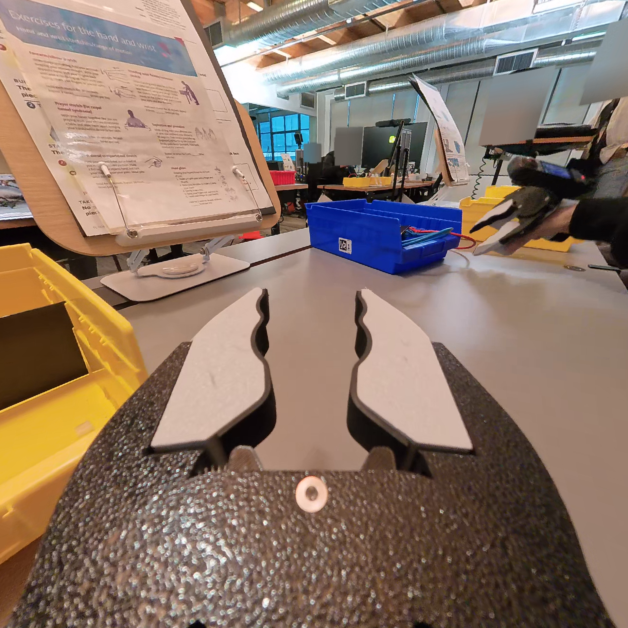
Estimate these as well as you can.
Question: Compare the depth of point (575, 55) and point (142, 555). Which is farther?
Answer: Point (575, 55).

Question: Depth reading at point (168, 298)?
Answer: 40.7 centimetres.

Question: How far is point (393, 262) from where the picture was taken?
Answer: 48.9 centimetres.

Question: Estimate the distance from the camera to point (270, 258).
Answer: 59.3 centimetres.

Question: From the camera, how far is point (6, 529)?
Answer: 11.5 centimetres.

